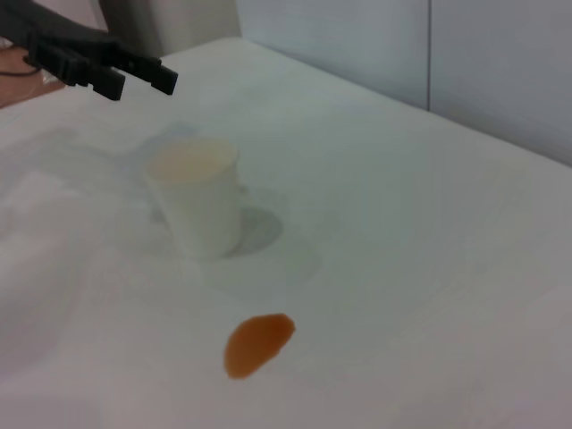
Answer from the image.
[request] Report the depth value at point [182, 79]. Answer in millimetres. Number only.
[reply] 781
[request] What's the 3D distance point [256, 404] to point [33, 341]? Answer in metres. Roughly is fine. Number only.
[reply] 0.18
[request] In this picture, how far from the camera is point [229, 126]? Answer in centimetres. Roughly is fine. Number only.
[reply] 64
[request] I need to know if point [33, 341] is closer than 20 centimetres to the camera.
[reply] No.
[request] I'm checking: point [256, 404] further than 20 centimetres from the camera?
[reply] Yes.
